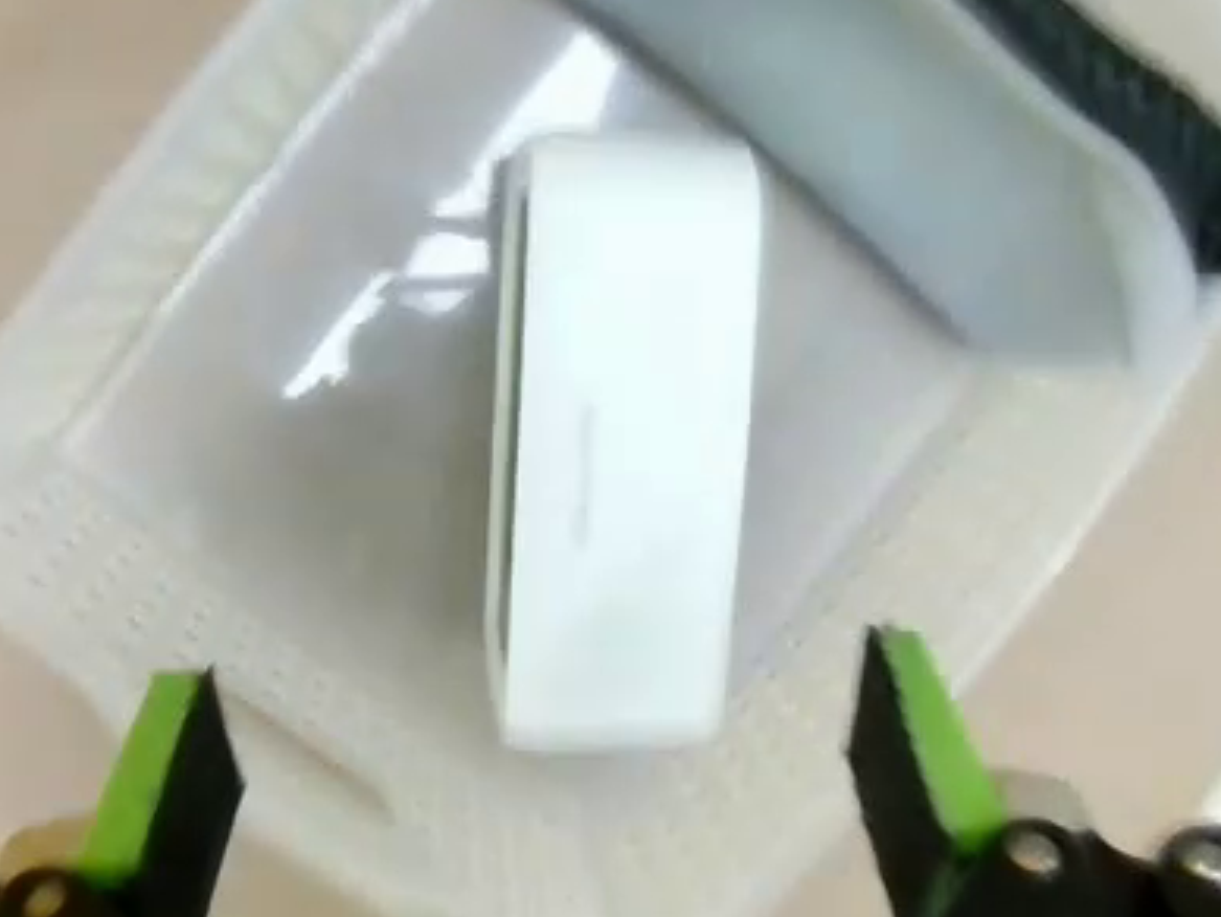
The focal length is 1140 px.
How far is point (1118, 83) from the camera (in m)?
0.195
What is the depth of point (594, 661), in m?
0.247
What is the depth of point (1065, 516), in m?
0.233
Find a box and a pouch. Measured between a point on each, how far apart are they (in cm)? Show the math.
Box: pixel (623, 434), depth ~ 24.1 cm
Pouch: pixel (827, 105), depth ~ 25.2 cm
Difference across the image ~ 9.1 cm
Depth difference = 25.2 - 24.1 = 1.1 cm
Straight-line distance = sqrt(difference across the image**2 + depth difference**2) = sqrt(9.1**2 + 1.1**2) = 9.2 cm
